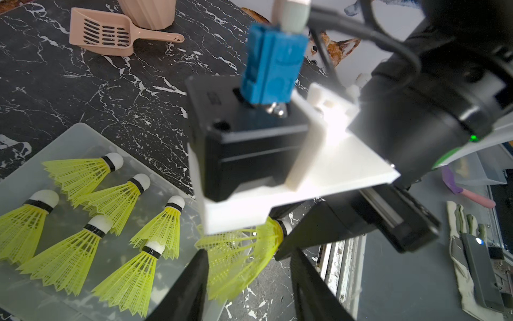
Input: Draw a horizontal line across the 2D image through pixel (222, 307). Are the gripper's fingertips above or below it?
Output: above
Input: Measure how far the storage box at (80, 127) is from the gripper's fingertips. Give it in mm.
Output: 282 mm
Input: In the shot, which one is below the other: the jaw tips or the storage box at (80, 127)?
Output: the jaw tips
